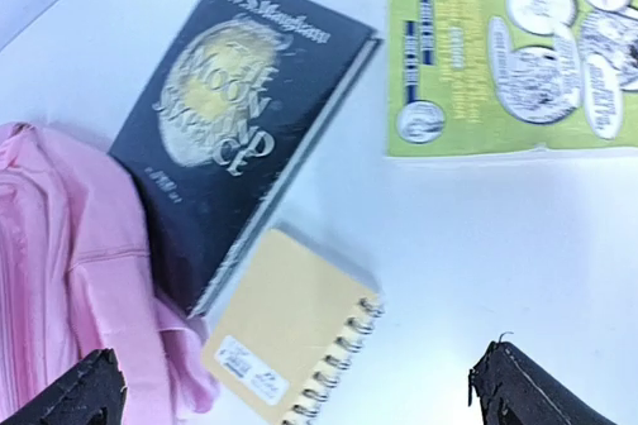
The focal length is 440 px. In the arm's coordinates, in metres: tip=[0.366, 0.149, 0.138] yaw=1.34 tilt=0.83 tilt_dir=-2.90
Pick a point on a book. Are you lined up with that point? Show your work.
Book: pixel (256, 73)
Where the gripper would land if lowered straight down: (420, 314)
Gap right in the picture ≈ -0.092 m
Gap up in the picture ≈ 0.152 m
Picture right, in the arm's axes = (cos(yaw), sin(yaw)) = (cos(1.34), sin(1.34)) = (0.229, 0.973)
Picture up, in the arm's axes = (-sin(yaw), cos(yaw)) = (-0.973, 0.229)
Move = gap right × picture right + gap up × picture up = -0.092 × (0.229, 0.973) + 0.152 × (-0.973, 0.229) = (-0.169, -0.055) m
Goal = tip + move = (0.366, 0.149) + (-0.169, -0.055) = (0.197, 0.094) m
Distance to move = √((-0.169)² + (-0.055)²) = 0.178 m
Lined up (within 0.02 m)? 0.178 ≥ 0.02, so no
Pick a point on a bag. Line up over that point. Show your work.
Bag: pixel (28, 270)
Where the gripper would land if lowered straight down: (420, 314)
Gap right in the picture ≈ -0.232 m
Gap up in the picture ≈ 0.020 m
Picture right, in the arm's axes = (cos(yaw), sin(yaw)) = (cos(1.34), sin(1.34)) = (0.229, 0.973)
Picture up, in the arm's axes = (-sin(yaw), cos(yaw)) = (-0.973, 0.229)
Move = gap right × picture right + gap up × picture up = -0.232 × (0.229, 0.973) + 0.020 × (-0.973, 0.229) = (-0.073, -0.221) m
Goal = tip + move = (0.366, 0.149) + (-0.073, -0.221) = (0.293, -0.072) m
Distance to move = √((-0.073)² + (-0.221)²) = 0.233 m
Already lined up (within 0.02 m)? 0.233 ≥ 0.02, so no
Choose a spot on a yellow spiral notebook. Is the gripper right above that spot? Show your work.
Yellow spiral notebook: pixel (295, 321)
Where the gripper would land if lowered straight down: (420, 314)
Gap right in the picture ≈ -0.068 m
Gap up in the picture ≈ -0.004 m
Picture right, in the arm's axes = (cos(yaw), sin(yaw)) = (cos(1.34), sin(1.34)) = (0.229, 0.973)
Picture up, in the arm's axes = (-sin(yaw), cos(yaw)) = (-0.973, 0.229)
Move = gap right × picture right + gap up × picture up = -0.068 × (0.229, 0.973) + (-0.004) × (-0.973, 0.229) = (-0.012, -0.067) m
Goal = tip + move = (0.366, 0.149) + (-0.012, -0.067) = (0.354, 0.082) m
Distance to move = √((-0.012)² + (-0.067)²) = 0.068 m
Lined up (within 0.02 m)? 0.068 ≥ 0.02, so no
